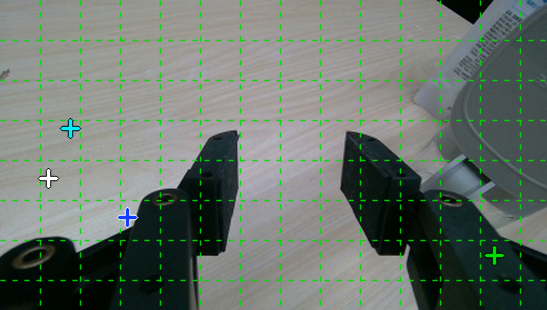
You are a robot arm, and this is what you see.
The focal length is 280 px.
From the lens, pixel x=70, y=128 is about 222 mm away.
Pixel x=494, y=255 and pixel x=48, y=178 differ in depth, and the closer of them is pixel x=494, y=255.
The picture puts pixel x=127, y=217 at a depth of 190 mm.
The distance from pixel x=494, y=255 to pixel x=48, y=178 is 246 mm.
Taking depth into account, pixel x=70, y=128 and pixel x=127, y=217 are 95 mm apart.
